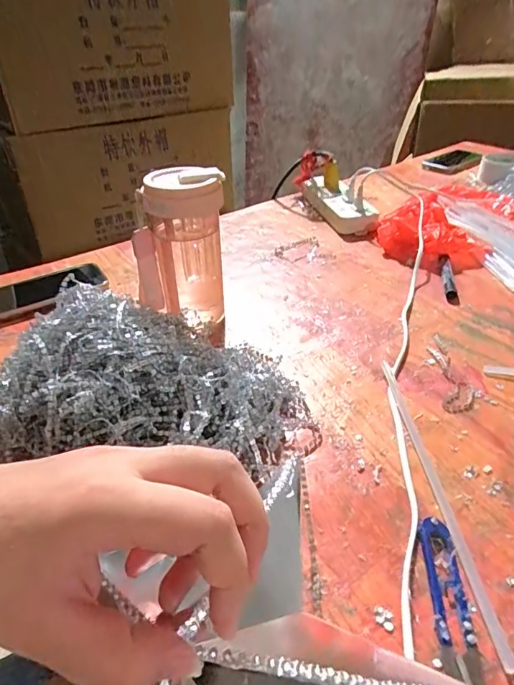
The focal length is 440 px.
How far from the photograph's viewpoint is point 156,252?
1.612 ft

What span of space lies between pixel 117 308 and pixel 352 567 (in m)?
0.29

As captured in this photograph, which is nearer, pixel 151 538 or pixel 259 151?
pixel 151 538

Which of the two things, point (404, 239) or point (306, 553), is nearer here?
point (306, 553)

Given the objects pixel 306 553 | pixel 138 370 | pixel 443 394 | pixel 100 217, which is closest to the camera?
pixel 306 553

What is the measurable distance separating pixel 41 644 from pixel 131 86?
5.574ft

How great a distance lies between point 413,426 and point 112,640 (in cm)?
30.9

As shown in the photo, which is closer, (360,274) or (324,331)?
(324,331)

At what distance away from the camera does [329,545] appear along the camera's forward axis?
0.31m

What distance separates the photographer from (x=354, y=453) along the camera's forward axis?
376mm

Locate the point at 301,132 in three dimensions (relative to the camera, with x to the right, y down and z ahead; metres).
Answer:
(0.239, -1.120, 2.372)

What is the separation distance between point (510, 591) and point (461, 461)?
103 mm

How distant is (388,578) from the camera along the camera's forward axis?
0.957 feet

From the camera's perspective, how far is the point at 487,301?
1.832 feet

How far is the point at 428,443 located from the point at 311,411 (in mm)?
105

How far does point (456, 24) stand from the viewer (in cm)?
218.9

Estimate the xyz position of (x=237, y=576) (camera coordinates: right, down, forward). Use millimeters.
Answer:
(-7, 82, 155)

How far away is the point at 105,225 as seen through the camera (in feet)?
5.51

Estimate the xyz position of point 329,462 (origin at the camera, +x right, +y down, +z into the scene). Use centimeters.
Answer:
(6.1, 10.0, 36.9)

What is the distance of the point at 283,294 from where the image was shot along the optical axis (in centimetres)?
60.3

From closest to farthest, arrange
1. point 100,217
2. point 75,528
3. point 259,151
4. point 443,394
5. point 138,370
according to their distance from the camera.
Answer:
point 75,528 → point 138,370 → point 443,394 → point 100,217 → point 259,151

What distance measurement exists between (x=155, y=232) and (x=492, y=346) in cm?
38.7

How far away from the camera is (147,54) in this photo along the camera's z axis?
1297mm
